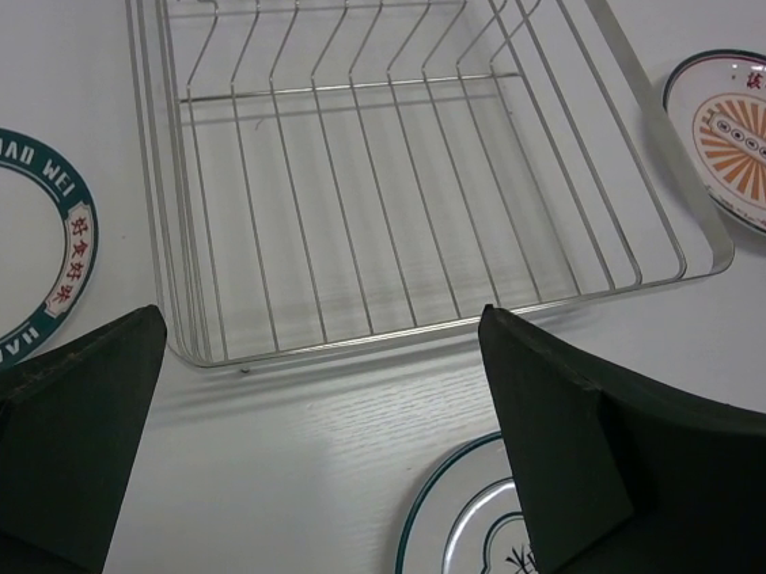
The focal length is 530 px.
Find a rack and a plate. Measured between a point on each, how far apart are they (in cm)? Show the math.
Rack: pixel (397, 124), depth ≈ 42.3 cm
Plate: pixel (720, 90), depth ≈ 48.9 cm
Difference across the image ≈ 31.1 cm
Depth difference = 48.9 - 42.3 = 6.6 cm
Total distance = √(difference across the image² + depth difference²) = √(31.1² + 6.6²) = 31.8 cm
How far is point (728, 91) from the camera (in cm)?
49.0
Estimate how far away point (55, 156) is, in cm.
35.6
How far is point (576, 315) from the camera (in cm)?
37.9
